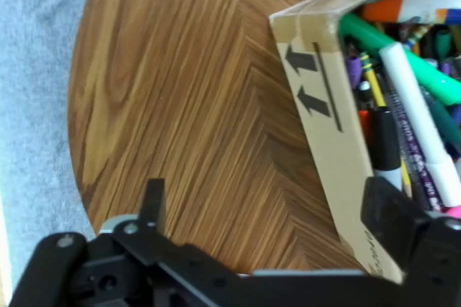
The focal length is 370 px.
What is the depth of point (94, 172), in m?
0.318
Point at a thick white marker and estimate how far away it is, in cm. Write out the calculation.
Position in the image: (422, 125)
Edge pixels: (390, 45), (455, 205)
Size in the image = √((455 - 390)² + (205 - 45)²) = 173 px
Real size ≈ 13.2 cm
Distance from the camera = focal length × real size / size in the image = 370 × 13.2 / 173 = 28.2 cm
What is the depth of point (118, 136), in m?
0.310
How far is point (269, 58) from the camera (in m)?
0.305
